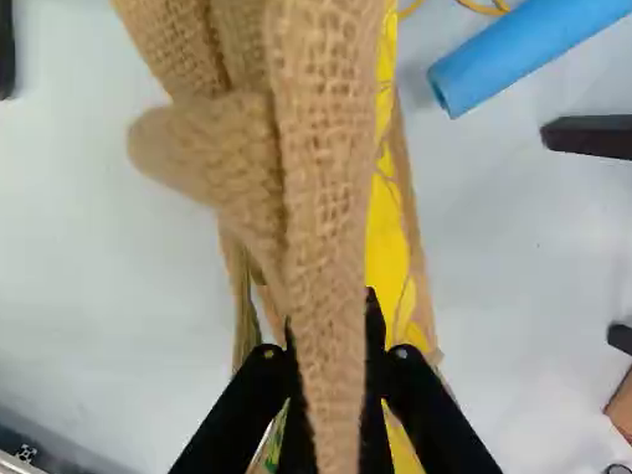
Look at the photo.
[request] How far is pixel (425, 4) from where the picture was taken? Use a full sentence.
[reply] Pixel (425, 4) is at a depth of 12.7in.
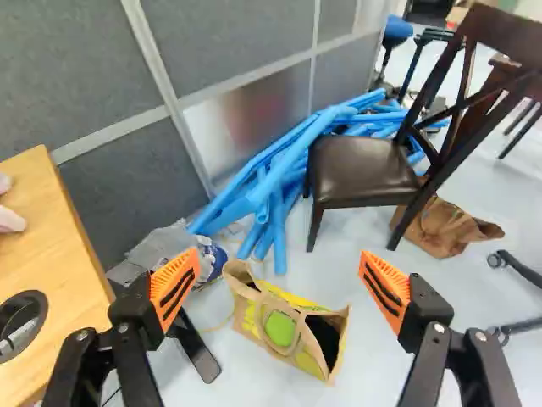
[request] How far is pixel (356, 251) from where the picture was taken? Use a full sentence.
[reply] Pixel (356, 251) is at a depth of 42.3in.
